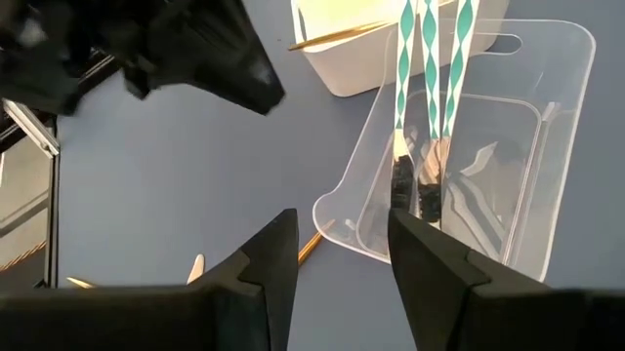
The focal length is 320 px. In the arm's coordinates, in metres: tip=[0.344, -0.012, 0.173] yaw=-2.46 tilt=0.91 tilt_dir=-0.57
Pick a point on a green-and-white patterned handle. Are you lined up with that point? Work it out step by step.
Green-and-white patterned handle: pixel (459, 72)
Spot straight below the gripper: (408, 293)
Offset right in the image ≈ 0.068 m
Offset up in the image ≈ 0.146 m
Image right, in the arm's axes = (cos(yaw), sin(yaw)) = (cos(-2.46), sin(-2.46)) = (-0.777, -0.630)
Image up, in the arm's axes = (-sin(yaw), cos(yaw)) = (0.630, -0.777)
Move = offset right × image right + offset up × image up = 0.068 × (-0.777, -0.630) + 0.146 × (0.630, -0.777) = (0.039, -0.156) m
New position = tip + move = (0.344, -0.012) + (0.039, -0.156) = (0.383, -0.168) m
Length of the move = √(0.039² + (-0.156)²) = 0.161 m
Lined up (within 0.02 m)? 0.161 ≥ 0.02, so no
